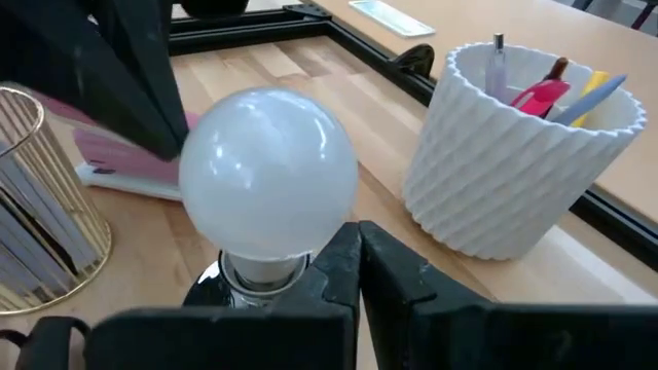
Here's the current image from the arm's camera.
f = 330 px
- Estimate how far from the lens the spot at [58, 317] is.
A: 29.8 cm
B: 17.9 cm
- B: 17.9 cm
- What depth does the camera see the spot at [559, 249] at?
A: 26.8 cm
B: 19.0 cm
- A: 26.8 cm
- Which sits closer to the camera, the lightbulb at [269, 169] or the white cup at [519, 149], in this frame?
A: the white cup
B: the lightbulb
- B: the lightbulb
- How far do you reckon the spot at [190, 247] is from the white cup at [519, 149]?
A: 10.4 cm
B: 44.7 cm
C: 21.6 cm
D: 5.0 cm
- C: 21.6 cm
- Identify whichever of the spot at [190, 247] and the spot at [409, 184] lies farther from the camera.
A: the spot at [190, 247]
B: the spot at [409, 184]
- B: the spot at [409, 184]
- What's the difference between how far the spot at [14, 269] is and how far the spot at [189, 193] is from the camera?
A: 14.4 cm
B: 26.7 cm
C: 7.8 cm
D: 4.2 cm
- C: 7.8 cm
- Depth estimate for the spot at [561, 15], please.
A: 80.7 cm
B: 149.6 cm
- A: 80.7 cm
